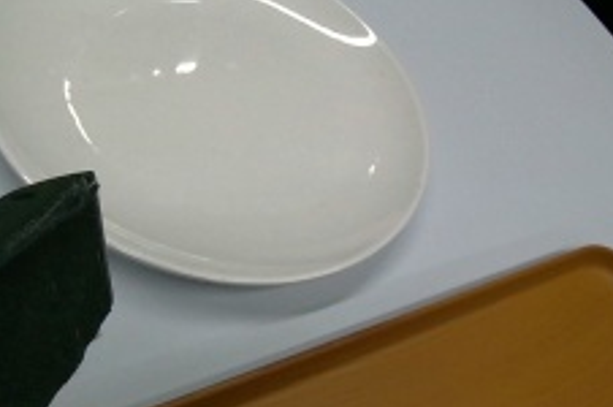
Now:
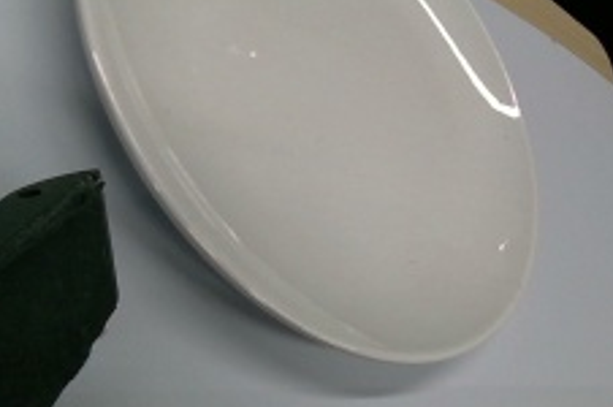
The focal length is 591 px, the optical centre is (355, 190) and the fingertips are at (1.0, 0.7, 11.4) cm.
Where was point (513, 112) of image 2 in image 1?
[370, 40]
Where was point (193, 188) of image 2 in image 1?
[122, 224]
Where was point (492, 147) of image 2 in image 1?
[361, 76]
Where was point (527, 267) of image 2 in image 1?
[421, 163]
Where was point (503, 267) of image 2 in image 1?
[401, 172]
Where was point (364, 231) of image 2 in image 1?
[276, 196]
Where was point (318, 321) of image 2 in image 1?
[256, 273]
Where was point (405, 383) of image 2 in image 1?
[349, 290]
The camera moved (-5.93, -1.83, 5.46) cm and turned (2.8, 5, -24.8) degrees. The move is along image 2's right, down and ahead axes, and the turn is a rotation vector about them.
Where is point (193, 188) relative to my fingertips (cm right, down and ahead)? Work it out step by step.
In image 1: (122, 224)
Lens distortion: small
With the camera's turn undone = (122, 224) rotated by (-2.8, -5, 24.8) degrees = (63, 138)
Disparity in x = 63 - 193 = -130 px
Pixels from centre = 63 - 355 = -292 px
Depth = (focal length · move right - pixels from centre · move ahead) / disparity = (591 · (-5.93) - (-292) · 5.46) / (-130) = (-3504.63 - (-1594.32)) / (-130) = -1910.31 / (-130) = 14.7 cm
Right of the camera = (x - centre x) · depth / focal length = (193 - 355) · 14.7 / 591 = -4.0 cm
Down from the camera = (y - centre y) · depth / focal length = (188 - 190) · 14.7 / 591 = 0.0 cm
Offset = (right, down, depth) - fingertips = (-4.0, 0.0, 14.7) - (1.0, 0.7, 11.4) = (-5.0, -0.7, 3.3) cm
Between the fingers? no
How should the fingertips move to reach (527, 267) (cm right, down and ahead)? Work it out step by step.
In image 1: (421, 163)
Lens distortion: small
With the camera's turn undone = (421, 163) rotated by (-2.8, -5, 24.8) degrees = (370, 210)
Disparity in x = 370 - 527 = -157 px
Pixels from centre = 370 - 355 = 15 px
Depth = (focal length · move right - pixels from centre · move ahead) / disparity = (591 · (-5.93) - 15 · 5.46) / (-157) = (-3504.63 - 81.9) / (-157) = -3586.53 / (-157) = 22.8 cm
Right of the camera = (x - centre x) · depth / focal length = (527 - 355) · 22.8 / 591 = 6.6 cm
Down from the camera = (y - centre y) · depth / focal length = (267 - 190) · 22.8 / 591 = 3.0 cm
Offset = (right, down, depth) - fingertips = (6.6, 3.0, 22.8) - (1.0, 0.7, 11.4) = (5.6, 2.3, 11.4) cm
Between the fingers? no
